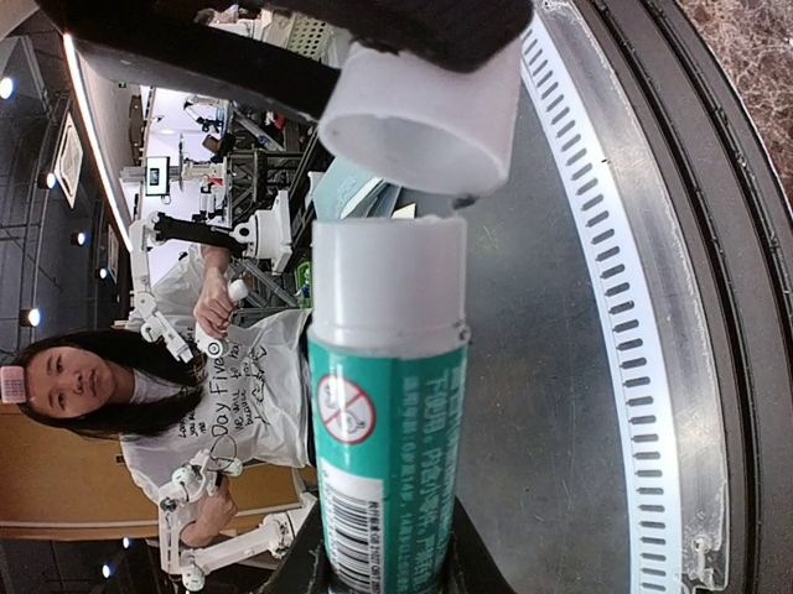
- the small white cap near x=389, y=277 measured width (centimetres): 2.0
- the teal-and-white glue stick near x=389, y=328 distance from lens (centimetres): 5.0
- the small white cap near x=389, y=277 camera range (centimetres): 4.9
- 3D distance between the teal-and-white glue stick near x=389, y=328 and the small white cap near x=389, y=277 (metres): 0.006
